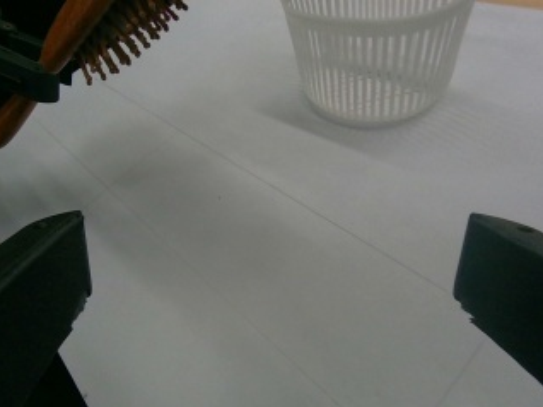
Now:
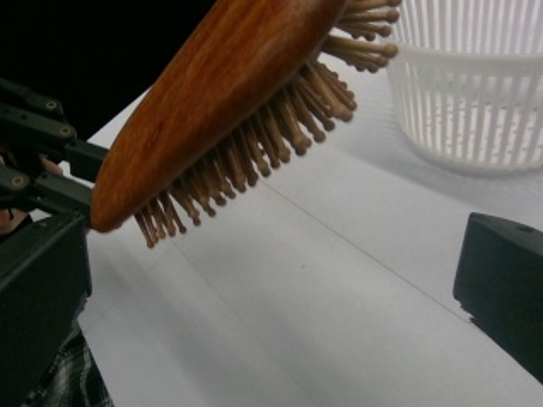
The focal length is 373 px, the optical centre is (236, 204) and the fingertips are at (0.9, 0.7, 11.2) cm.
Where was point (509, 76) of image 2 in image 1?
[381, 36]
